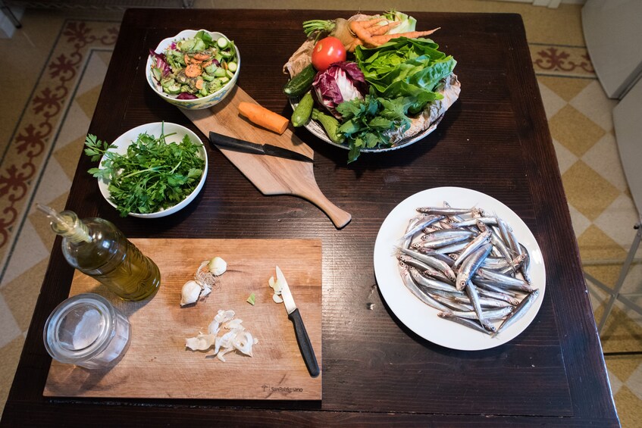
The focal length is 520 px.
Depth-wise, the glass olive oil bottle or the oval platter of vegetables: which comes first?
the glass olive oil bottle

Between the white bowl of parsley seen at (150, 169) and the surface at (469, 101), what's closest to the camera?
the white bowl of parsley seen at (150, 169)

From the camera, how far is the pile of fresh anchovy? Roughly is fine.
89 cm

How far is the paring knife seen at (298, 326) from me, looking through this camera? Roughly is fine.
87 cm

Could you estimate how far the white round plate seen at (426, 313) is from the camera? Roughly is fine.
88 cm

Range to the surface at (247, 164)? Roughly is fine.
103 cm

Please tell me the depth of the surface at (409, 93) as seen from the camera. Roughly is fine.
94 cm

